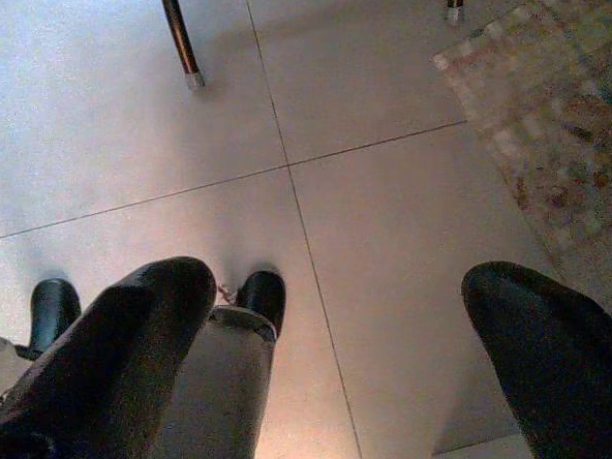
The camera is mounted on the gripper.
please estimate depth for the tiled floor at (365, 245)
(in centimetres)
62.1 centimetres
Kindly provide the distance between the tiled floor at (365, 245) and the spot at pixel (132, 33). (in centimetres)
46.9 centimetres
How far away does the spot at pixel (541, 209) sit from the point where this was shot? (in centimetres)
64.9 centimetres
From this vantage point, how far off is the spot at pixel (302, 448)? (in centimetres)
61.8 centimetres
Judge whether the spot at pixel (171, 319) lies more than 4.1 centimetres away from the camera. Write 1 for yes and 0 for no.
1
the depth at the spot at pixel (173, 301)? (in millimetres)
82 millimetres
